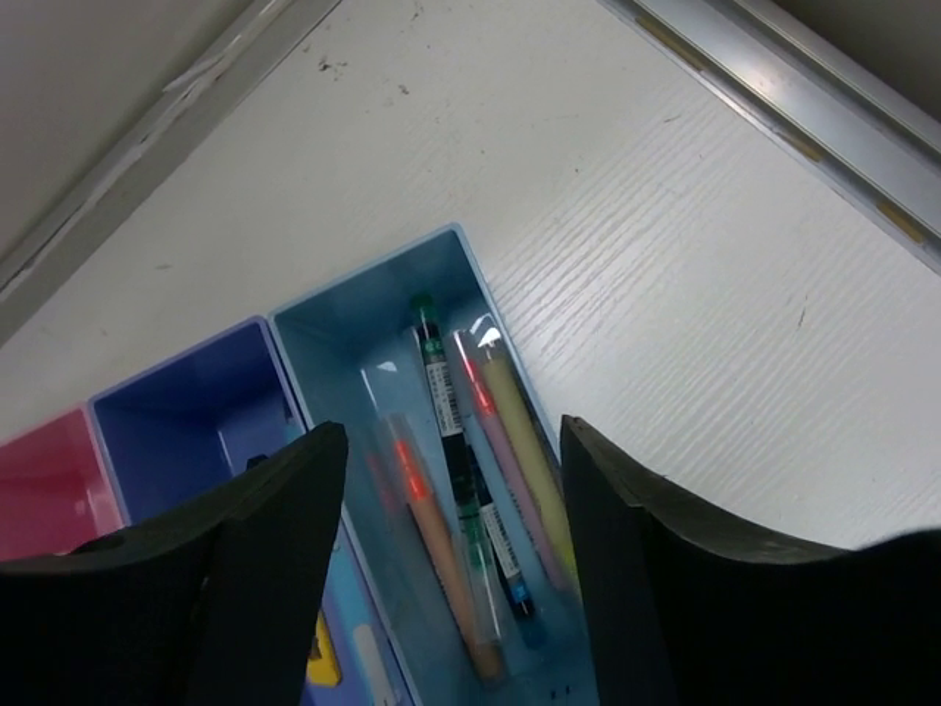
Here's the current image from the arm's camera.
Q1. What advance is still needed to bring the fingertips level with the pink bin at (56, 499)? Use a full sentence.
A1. Counting only the direction the gripper points, the pink bin is ahead of the jaw tips by 37 mm.

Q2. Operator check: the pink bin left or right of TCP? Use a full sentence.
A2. Relative to the gripper, the pink bin is on the left.

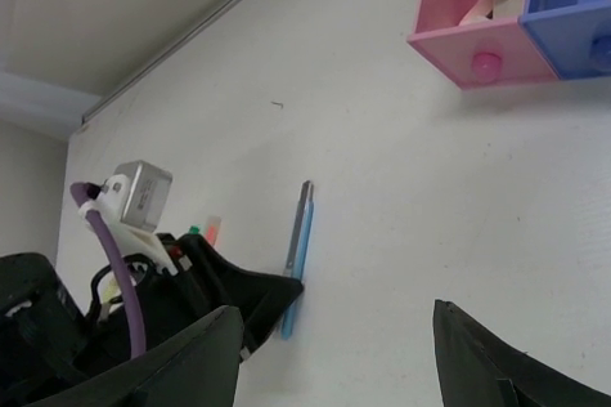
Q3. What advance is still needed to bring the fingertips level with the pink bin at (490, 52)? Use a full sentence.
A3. Counting only the direction the gripper points, the pink bin is ahead of the jaw tips by 214 mm.

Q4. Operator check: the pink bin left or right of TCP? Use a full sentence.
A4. Relative to the gripper, the pink bin is on the right.

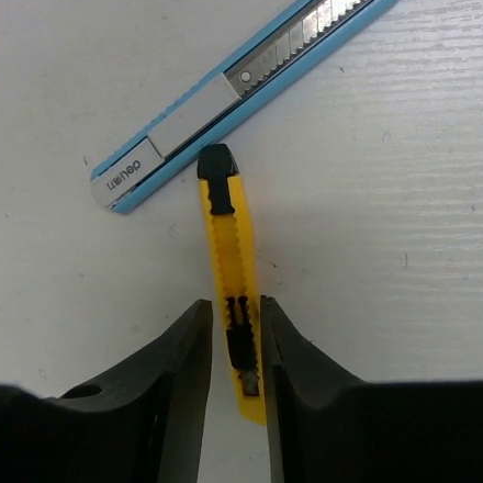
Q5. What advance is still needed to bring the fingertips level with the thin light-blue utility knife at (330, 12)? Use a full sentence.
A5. Counting only the direction the gripper points, the thin light-blue utility knife is ahead of the jaw tips by 55 mm.

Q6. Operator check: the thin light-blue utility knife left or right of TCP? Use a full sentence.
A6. Relative to the gripper, the thin light-blue utility knife is on the right.

